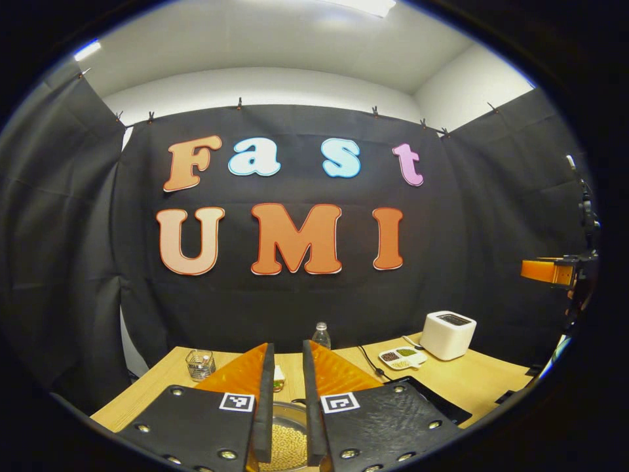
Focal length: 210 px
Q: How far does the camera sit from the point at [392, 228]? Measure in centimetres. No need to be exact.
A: That's 88 centimetres.
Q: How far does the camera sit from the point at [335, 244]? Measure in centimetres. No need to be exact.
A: That's 84 centimetres.
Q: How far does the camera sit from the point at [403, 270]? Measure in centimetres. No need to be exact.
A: That's 87 centimetres.
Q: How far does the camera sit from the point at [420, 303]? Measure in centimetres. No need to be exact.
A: That's 87 centimetres.
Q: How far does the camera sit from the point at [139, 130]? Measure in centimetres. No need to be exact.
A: That's 65 centimetres.
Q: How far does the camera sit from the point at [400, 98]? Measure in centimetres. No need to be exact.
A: That's 114 centimetres.
